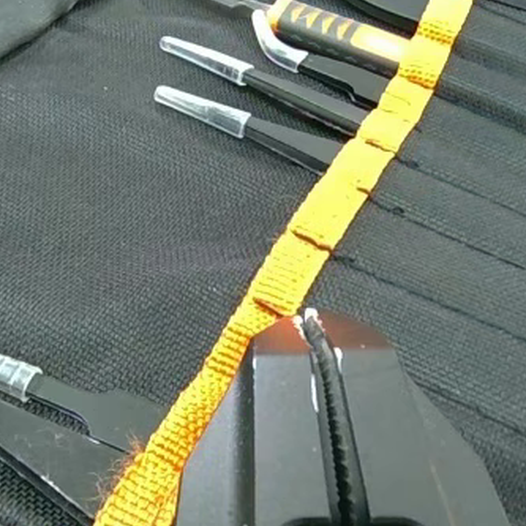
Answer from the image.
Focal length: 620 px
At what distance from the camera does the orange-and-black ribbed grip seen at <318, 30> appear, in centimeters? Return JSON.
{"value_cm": 15.8}
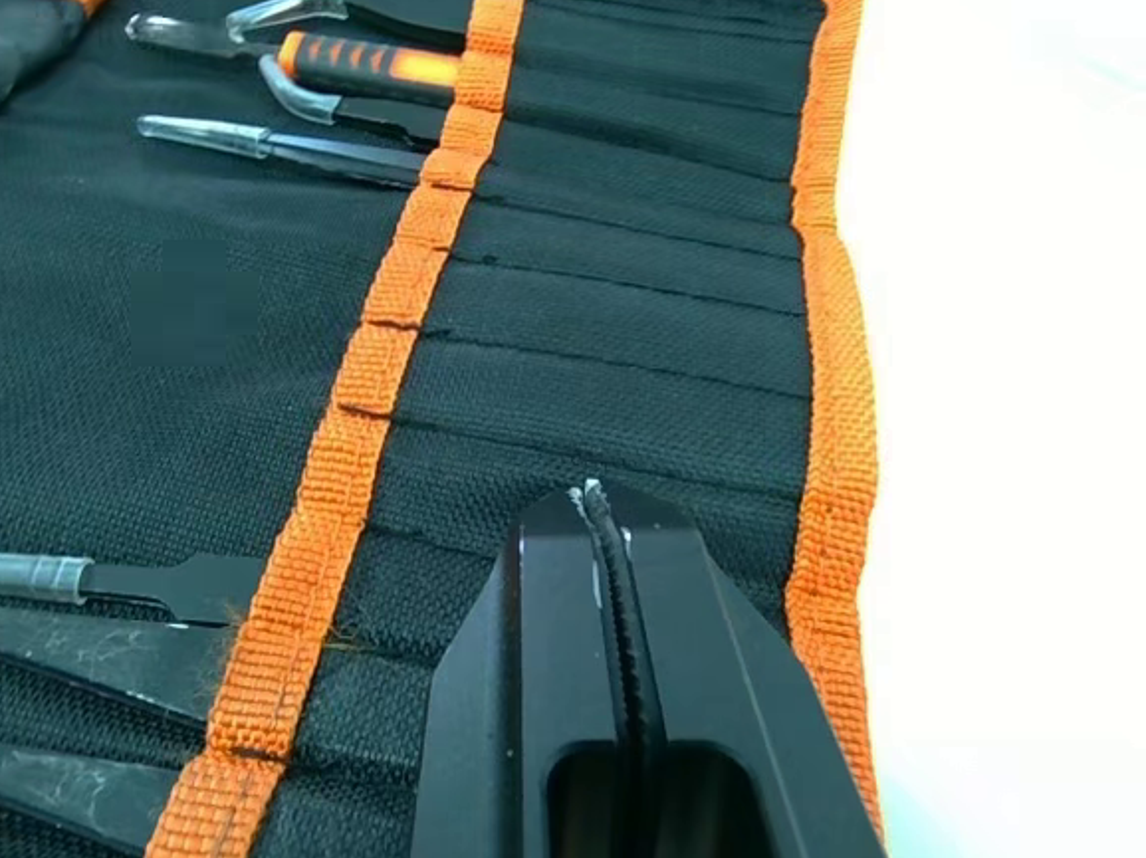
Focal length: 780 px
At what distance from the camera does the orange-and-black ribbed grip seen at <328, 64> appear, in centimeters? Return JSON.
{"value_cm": 16.2}
